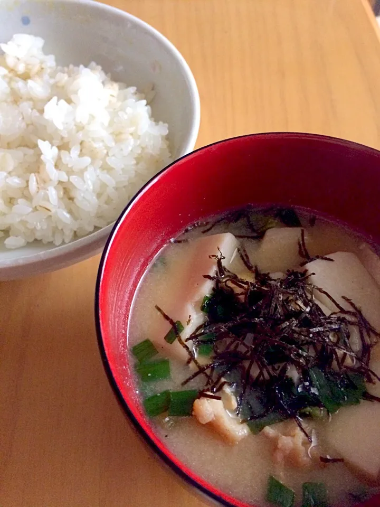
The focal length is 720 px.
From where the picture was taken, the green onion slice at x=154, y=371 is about 232 mm away.
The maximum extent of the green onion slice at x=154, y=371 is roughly 10 mm.
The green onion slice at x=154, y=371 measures 6 mm across.
